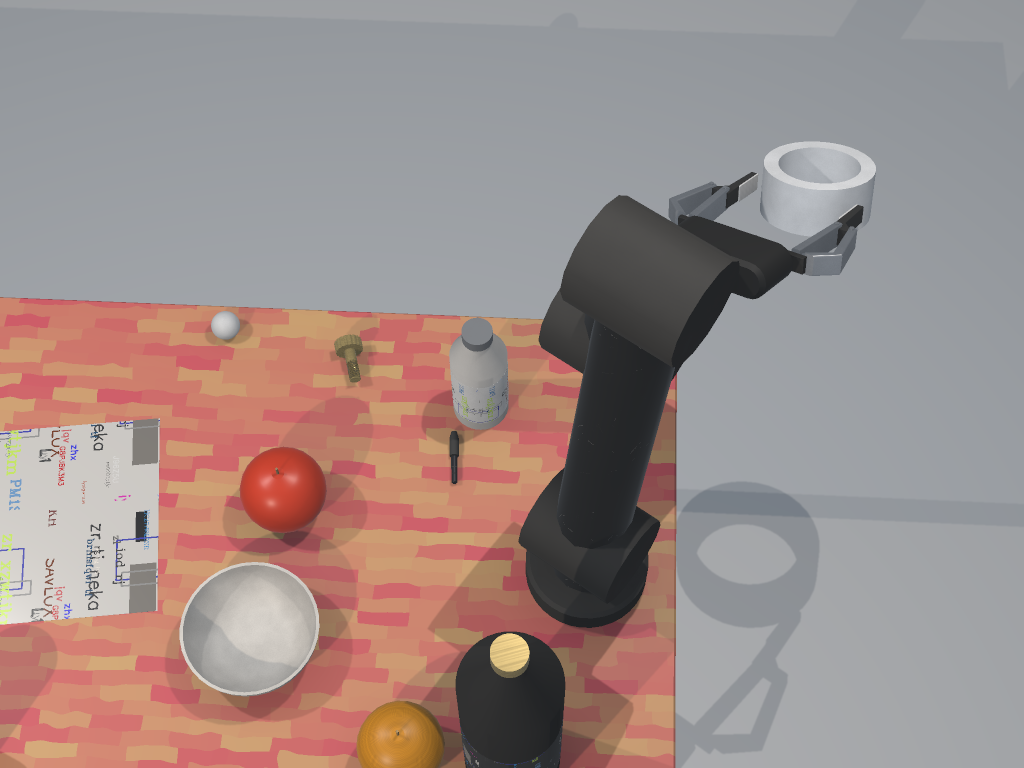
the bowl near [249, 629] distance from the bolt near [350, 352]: 31 cm
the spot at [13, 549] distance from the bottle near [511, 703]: 61 cm
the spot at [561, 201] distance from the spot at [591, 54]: 30 cm
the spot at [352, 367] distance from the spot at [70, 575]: 35 cm
